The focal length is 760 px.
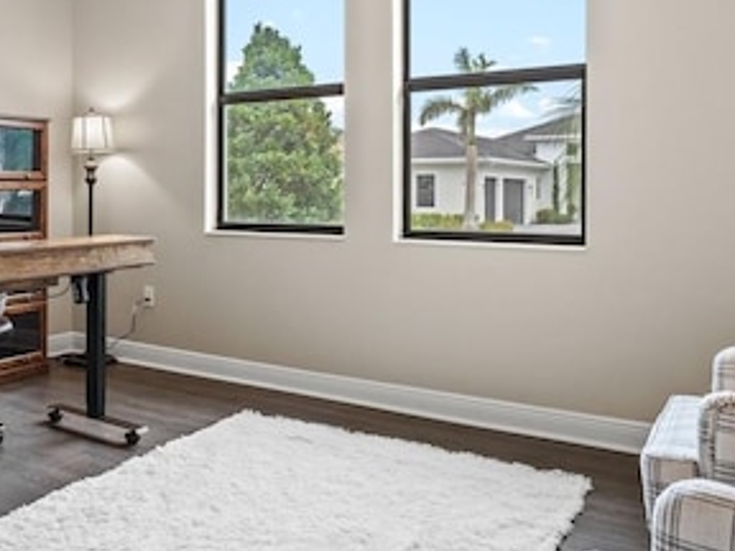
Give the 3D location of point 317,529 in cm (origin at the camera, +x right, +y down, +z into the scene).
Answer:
(-18, 81, 256)

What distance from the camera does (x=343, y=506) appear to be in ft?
9.04

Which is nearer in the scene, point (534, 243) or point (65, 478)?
point (65, 478)

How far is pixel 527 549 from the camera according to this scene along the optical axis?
8.33ft

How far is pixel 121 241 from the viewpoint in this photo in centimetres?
328

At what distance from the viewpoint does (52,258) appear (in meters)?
2.86

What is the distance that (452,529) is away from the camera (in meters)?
2.64

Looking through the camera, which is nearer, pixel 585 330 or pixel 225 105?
pixel 585 330

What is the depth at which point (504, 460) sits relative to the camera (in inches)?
132

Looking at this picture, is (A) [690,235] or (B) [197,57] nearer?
(A) [690,235]

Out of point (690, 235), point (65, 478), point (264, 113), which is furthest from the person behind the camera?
point (264, 113)

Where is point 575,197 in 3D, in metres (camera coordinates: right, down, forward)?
(0.90, -0.37, 3.70)

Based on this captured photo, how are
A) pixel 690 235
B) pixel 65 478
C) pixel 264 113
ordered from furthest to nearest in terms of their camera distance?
pixel 264 113, pixel 690 235, pixel 65 478

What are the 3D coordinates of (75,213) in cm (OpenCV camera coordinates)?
(-196, -41, 484)

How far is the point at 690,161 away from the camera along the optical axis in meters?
3.40

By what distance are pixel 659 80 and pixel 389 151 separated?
1215 mm

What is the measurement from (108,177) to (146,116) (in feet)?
1.68

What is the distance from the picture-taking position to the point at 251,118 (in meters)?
4.41

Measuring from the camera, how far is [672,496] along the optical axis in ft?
5.12

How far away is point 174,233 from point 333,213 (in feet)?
3.38

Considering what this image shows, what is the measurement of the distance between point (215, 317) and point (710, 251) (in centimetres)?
247

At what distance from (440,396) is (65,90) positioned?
304 centimetres

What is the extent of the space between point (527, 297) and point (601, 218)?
471 mm
